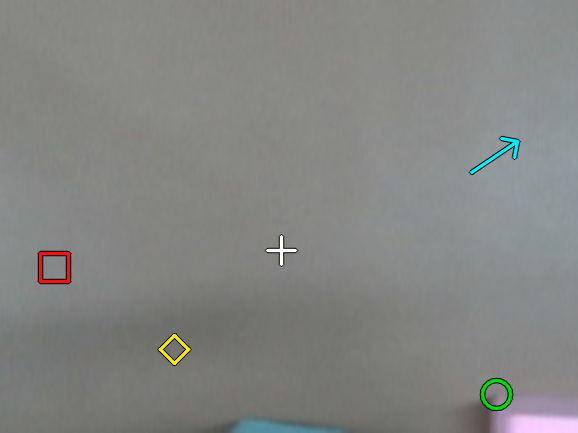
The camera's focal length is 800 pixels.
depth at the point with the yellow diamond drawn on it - 0.489 m
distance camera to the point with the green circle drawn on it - 0.463 m
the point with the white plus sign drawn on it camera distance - 0.484 m
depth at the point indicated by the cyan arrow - 0.470 m
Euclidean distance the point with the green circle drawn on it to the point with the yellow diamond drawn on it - 0.197 m
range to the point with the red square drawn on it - 0.500 m
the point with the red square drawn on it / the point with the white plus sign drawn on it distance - 0.140 m
